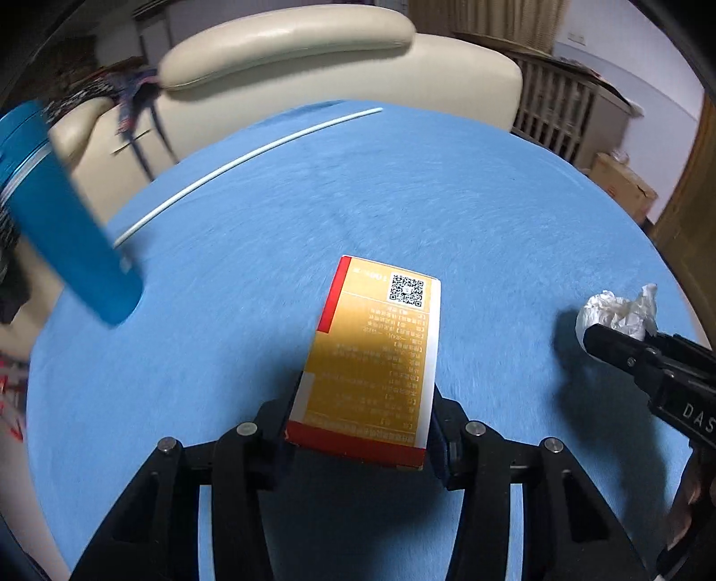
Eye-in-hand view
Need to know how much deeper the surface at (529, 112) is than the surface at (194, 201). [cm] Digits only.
99.5
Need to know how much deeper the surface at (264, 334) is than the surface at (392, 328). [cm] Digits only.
7.5
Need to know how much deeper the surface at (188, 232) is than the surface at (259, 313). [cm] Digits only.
6.1
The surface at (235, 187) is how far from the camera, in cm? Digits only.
28.8
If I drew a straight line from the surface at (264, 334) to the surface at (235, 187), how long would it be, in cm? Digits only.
21.7
